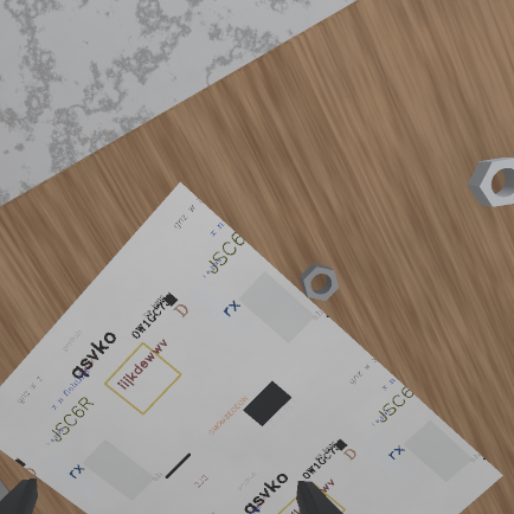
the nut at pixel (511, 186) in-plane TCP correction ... 20 centimeters to the right, 8 centimeters up
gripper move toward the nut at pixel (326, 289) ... 10 centimeters to the right, 2 centimeters up, 16 centimeters forward
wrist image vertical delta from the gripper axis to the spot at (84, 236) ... 5 centimeters up
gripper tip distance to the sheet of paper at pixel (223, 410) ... 18 centimeters
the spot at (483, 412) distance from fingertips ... 28 centimeters
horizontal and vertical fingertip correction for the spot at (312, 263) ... 9 centimeters to the right, 3 centimeters up
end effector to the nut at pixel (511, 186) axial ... 17 centimeters
